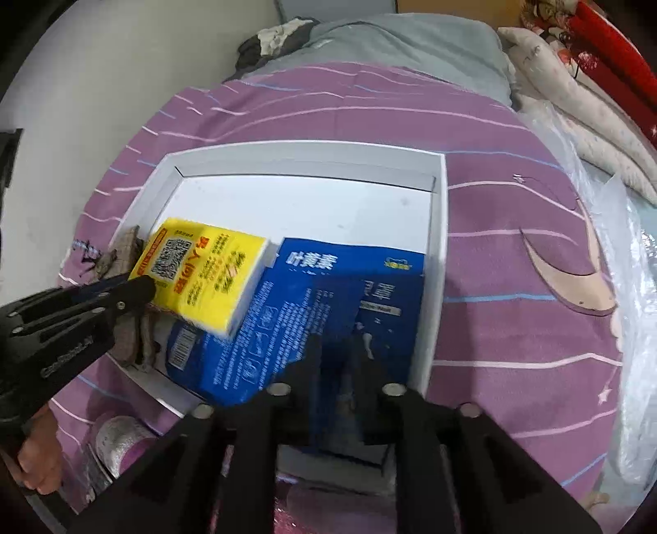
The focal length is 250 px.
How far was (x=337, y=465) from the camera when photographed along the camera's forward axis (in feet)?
0.324

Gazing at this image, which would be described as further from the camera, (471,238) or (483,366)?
(471,238)

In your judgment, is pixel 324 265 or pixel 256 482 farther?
pixel 324 265

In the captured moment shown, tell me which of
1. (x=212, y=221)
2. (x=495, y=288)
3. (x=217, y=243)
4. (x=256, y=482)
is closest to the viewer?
(x=256, y=482)

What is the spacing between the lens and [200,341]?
0.477 ft

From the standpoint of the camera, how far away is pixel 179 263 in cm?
15.0

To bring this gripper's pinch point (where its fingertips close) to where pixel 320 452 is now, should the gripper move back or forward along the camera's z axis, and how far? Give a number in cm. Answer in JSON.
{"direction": "back", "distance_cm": 2.1}

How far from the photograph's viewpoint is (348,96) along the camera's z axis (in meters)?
0.208

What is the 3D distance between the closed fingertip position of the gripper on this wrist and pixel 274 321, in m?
0.038

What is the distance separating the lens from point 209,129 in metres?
0.226

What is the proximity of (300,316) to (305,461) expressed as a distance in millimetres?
78

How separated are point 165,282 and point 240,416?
12.3 cm

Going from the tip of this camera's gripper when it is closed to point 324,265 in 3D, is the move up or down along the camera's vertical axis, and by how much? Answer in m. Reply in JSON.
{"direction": "up", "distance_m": 0.042}

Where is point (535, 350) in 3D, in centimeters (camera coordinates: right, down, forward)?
(11.4, 4.2, 10.5)

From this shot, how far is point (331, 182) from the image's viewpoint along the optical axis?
18.6 cm

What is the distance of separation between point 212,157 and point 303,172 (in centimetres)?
9.1

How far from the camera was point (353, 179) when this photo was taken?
18.2 centimetres

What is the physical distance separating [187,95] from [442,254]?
45.9 centimetres

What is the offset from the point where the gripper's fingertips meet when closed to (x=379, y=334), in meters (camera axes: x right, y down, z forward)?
(0.023, -0.005, 0.002)

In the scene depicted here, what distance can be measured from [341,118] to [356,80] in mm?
106

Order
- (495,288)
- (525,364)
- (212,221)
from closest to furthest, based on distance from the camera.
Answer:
(525,364) → (495,288) → (212,221)

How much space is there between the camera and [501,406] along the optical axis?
10.0 centimetres

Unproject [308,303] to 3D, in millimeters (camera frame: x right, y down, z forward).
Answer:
(-15, 15, 140)

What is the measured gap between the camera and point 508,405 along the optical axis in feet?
0.323

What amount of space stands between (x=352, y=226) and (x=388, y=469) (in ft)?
0.483

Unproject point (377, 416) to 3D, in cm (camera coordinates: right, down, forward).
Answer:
(1.4, 4.5, 7.0)

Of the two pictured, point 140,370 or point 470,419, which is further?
point 140,370
